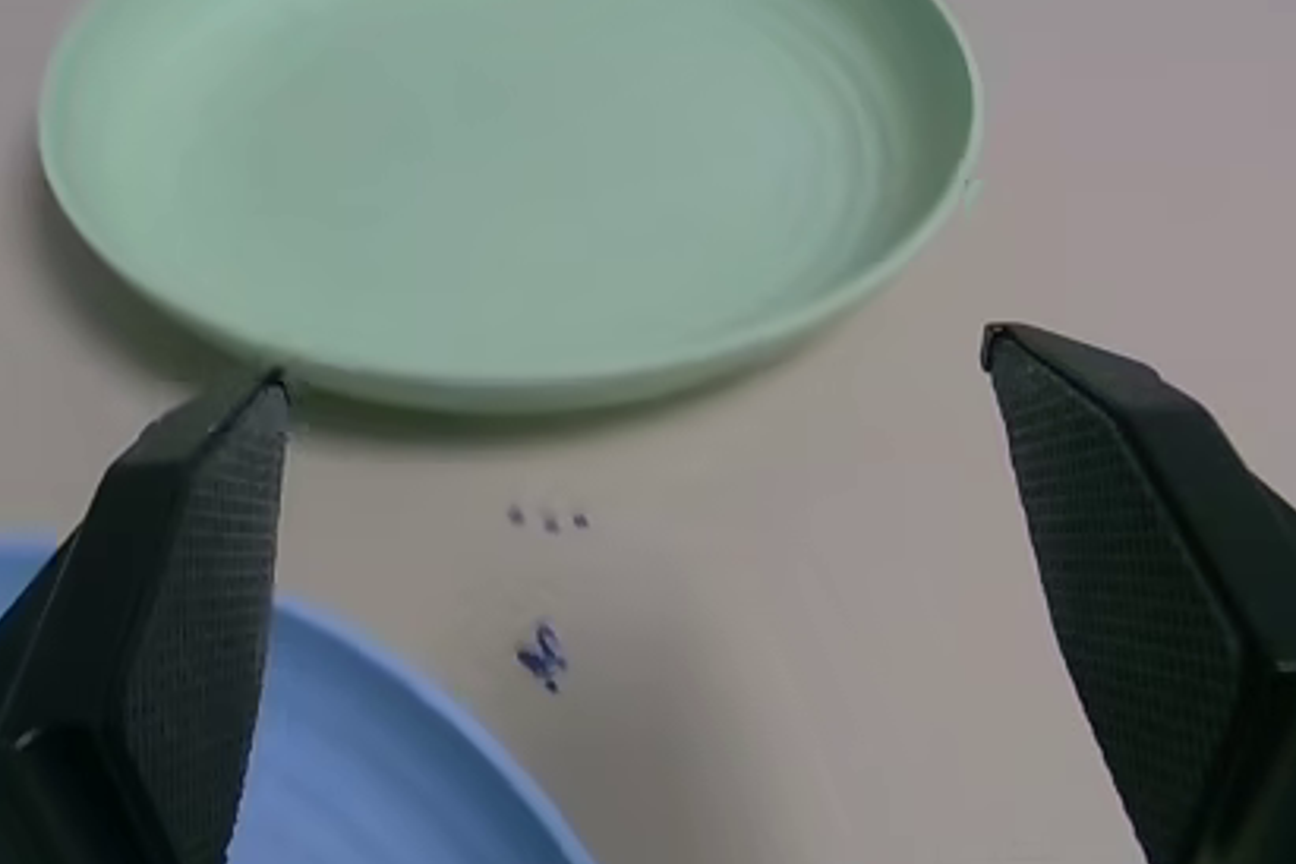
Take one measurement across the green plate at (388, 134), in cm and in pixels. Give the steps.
Actual span ≈ 18.3 cm
Edges: (42, 134), (979, 134)
Span in the image = 979 - 42 = 937 px
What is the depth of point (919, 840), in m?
0.17
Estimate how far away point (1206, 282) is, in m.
0.26
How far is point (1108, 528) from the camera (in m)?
0.10
